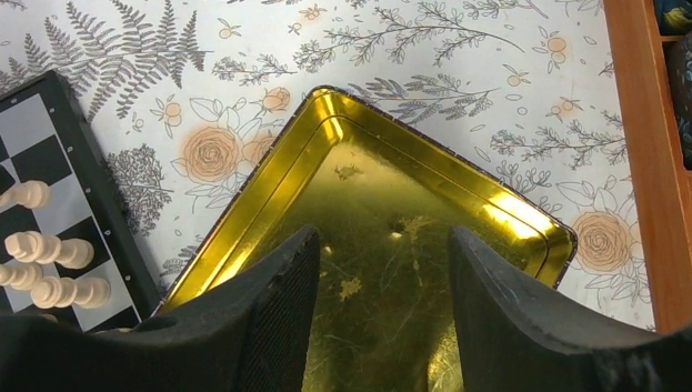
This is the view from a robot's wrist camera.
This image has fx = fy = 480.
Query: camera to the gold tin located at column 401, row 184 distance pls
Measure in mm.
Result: around 310 mm
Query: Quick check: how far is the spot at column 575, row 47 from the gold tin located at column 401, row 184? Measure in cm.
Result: around 15.9 cm
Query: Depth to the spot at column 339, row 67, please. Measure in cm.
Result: around 33.6 cm
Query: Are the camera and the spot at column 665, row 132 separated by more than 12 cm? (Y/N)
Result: Y
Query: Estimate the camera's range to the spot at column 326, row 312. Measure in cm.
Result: around 29.8 cm
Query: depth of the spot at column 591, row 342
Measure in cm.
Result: around 5.8 cm
